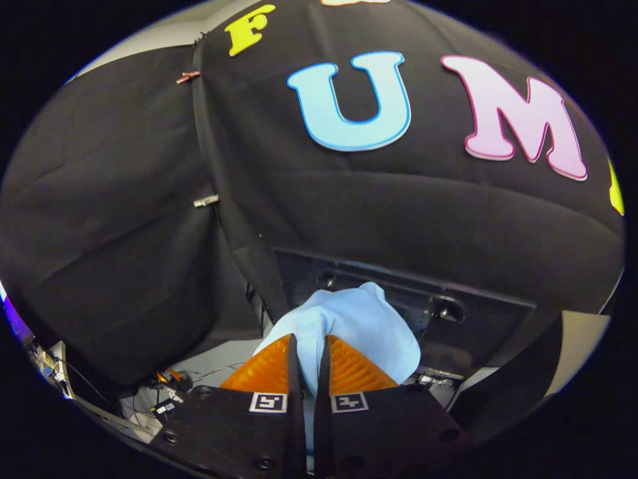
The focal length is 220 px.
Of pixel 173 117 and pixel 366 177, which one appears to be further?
pixel 173 117

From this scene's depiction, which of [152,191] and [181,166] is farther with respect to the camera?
[181,166]

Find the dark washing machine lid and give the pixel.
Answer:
(453, 313)

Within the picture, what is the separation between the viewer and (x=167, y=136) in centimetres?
61.5

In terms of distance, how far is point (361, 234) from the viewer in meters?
0.608

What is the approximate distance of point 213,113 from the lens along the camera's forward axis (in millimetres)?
673

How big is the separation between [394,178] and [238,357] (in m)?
1.098

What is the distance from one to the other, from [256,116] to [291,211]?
1.305 ft

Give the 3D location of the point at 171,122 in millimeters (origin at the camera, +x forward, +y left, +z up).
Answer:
(610, 594, 560)

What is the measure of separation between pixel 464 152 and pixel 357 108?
0.275 m

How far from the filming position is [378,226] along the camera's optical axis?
1.862ft

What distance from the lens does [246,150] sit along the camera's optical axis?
2.237 ft

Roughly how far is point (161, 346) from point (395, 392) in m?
1.061

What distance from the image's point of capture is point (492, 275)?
433 mm

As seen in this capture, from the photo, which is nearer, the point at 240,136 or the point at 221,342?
the point at 240,136

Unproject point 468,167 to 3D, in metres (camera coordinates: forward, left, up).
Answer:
(0.371, -0.327, 0.185)

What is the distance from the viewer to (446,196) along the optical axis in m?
0.433

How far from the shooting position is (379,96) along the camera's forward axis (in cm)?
39.0
